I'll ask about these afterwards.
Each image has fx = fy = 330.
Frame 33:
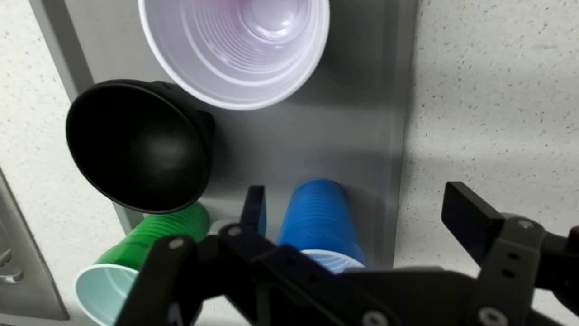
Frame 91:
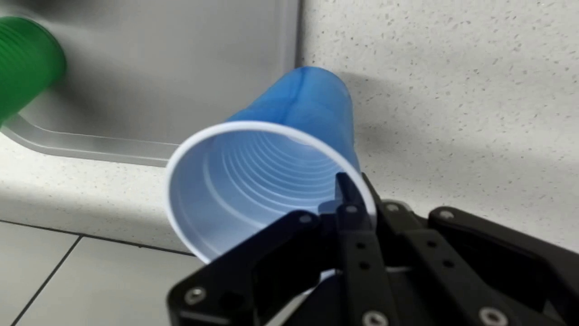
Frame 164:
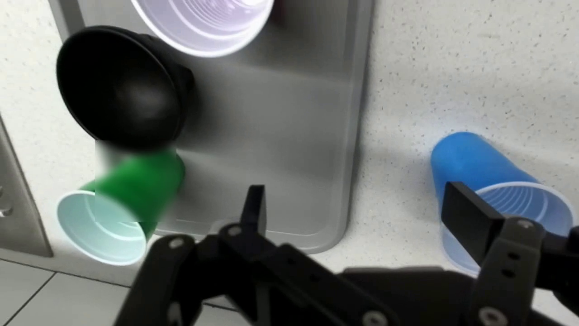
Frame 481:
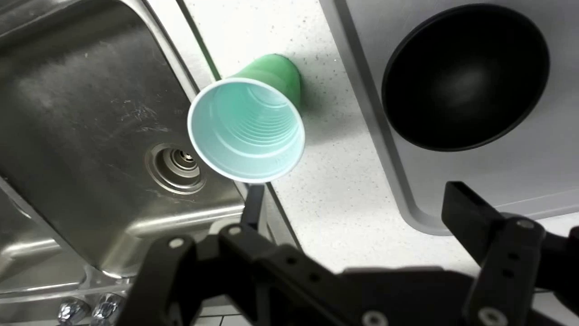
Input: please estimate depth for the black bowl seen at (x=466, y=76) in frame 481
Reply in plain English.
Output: Its depth is about 30.2 cm.
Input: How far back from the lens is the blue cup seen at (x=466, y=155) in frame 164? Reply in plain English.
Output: Its depth is about 28.7 cm.
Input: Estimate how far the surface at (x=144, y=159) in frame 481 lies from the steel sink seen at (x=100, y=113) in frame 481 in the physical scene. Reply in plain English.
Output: Just about 10.7 cm.
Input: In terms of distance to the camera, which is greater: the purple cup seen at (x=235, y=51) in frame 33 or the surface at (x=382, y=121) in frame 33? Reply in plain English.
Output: That's the surface at (x=382, y=121) in frame 33.
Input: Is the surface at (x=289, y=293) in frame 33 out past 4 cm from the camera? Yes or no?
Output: Yes
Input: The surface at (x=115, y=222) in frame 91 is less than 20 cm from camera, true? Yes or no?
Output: No
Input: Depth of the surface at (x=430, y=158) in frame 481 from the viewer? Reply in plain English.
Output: 37.6 cm or so.
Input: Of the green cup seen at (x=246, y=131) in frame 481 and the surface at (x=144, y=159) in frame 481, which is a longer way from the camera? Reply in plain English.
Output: I think the surface at (x=144, y=159) in frame 481.
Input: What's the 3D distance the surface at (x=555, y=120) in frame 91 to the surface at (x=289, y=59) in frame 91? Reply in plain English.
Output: approx 23.0 cm
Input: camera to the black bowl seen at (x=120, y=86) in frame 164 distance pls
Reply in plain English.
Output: 33.9 cm, roughly.
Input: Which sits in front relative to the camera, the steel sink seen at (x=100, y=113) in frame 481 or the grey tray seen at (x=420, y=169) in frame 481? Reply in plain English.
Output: The closer one is the grey tray.
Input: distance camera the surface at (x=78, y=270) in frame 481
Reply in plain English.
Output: Somewhere near 69.8 cm.
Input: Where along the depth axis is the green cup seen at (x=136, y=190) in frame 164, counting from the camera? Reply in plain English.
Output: The depth is 32.0 cm.
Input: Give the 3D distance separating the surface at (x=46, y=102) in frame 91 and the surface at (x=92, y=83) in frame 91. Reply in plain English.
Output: Approximately 6.0 cm.
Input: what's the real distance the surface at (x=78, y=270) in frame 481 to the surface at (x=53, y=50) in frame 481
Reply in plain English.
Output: Around 45.6 cm, point to point.
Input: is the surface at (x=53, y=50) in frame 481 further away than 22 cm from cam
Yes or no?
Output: Yes
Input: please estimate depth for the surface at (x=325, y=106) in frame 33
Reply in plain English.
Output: 29.8 cm or so.
